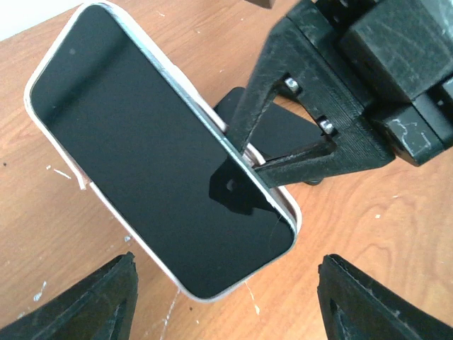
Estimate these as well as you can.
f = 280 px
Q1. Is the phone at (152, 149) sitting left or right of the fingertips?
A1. Left

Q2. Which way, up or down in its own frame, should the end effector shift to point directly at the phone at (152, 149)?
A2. Up

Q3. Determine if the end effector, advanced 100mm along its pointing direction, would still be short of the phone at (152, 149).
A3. No

